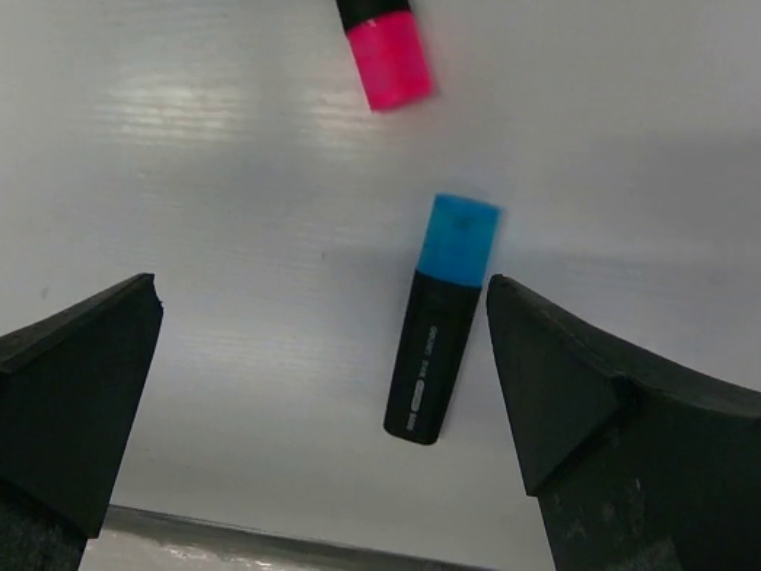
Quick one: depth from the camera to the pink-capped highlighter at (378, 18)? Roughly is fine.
Around 9 in.
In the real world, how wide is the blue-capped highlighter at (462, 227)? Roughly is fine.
Around 1 in.
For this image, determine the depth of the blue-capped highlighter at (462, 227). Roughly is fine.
Around 9 in.
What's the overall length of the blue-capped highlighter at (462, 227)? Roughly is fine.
Around 4 in.
